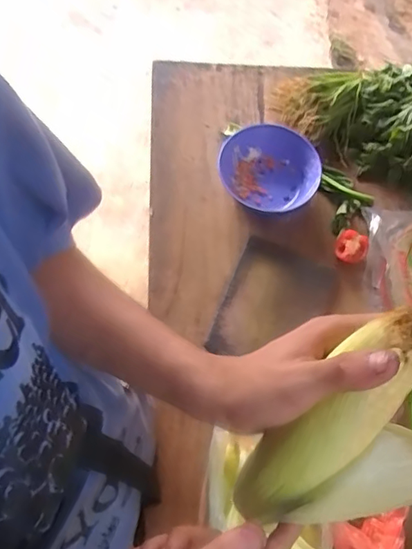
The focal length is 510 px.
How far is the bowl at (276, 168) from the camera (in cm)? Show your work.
Edges: (217, 168), (322, 168)
Physical size ≈ 15.2 cm
Size in the image = 322 - 217 = 105 px
Depth = focal length * physical size / size in the image = 510 * 15.2 / 105 = 73.8 cm
